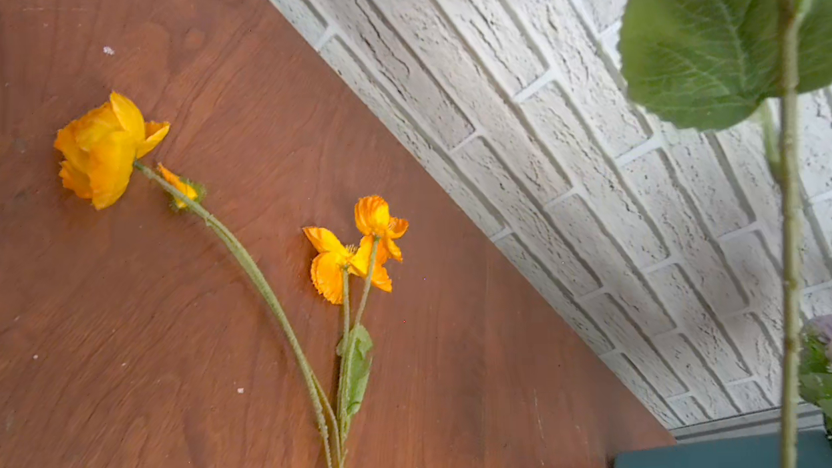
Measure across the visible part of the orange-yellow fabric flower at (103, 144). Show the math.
Real size ≈ 5.4 cm
Edges: (70, 189), (134, 103)
Size in the image = √((134 − 70)² + (189 − 103)²) = 107 px
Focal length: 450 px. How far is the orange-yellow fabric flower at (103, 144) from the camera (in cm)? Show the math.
Distance from the camera = focal length × real size / size in the image = 450 × 5.4 / 107 = 22.7 cm
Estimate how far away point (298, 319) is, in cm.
31.0
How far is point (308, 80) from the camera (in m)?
0.426
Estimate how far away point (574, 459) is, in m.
0.521
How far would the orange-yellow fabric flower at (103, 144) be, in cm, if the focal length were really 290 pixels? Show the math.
Distance from the camera = focal length × real size / size in the image = 290 × 5.4 / 107 = 14.6 cm
